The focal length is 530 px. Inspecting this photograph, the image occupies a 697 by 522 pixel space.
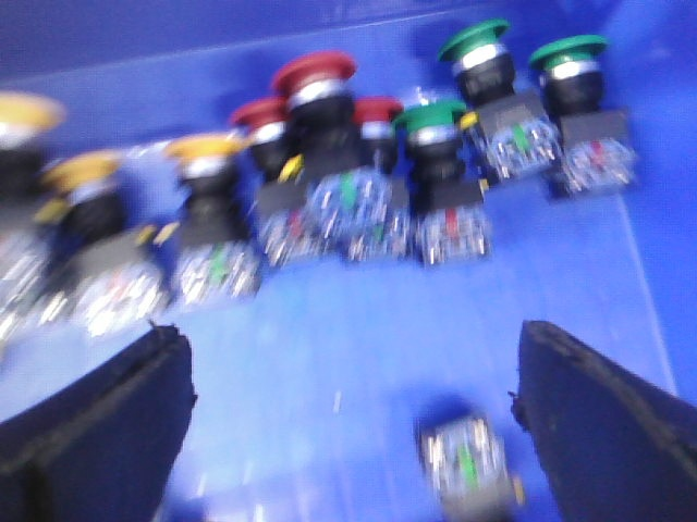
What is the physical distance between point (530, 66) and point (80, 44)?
22.0cm

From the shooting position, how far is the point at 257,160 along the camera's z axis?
0.250 m

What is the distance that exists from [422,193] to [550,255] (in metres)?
0.082

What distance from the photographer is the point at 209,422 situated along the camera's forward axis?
26.0 cm

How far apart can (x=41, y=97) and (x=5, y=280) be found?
0.107 metres

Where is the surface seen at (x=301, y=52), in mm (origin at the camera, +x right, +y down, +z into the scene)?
(-26, -98, 284)

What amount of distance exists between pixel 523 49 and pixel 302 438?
23.2 centimetres

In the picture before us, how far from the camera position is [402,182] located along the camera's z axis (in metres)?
0.253

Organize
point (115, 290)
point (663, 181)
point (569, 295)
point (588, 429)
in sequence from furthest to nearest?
point (569, 295), point (663, 181), point (115, 290), point (588, 429)

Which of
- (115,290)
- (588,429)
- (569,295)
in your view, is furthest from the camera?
(569,295)

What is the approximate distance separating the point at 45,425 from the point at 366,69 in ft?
0.819

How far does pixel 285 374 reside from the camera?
26.7 cm

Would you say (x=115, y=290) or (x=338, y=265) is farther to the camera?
(x=338, y=265)

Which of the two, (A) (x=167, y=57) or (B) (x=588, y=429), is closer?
(B) (x=588, y=429)

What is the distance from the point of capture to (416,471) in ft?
0.866

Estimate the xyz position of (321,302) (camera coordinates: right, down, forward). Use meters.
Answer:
(-0.014, 0.034, 0.273)

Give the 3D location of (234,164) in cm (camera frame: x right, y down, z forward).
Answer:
(-5.4, -3.4, 25.1)

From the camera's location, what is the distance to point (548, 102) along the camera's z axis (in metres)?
0.275

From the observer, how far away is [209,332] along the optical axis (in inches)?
10.48

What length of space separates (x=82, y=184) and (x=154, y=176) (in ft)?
0.127

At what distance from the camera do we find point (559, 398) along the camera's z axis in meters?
0.094

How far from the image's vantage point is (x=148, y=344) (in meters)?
0.097

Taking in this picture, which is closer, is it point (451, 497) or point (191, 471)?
point (451, 497)
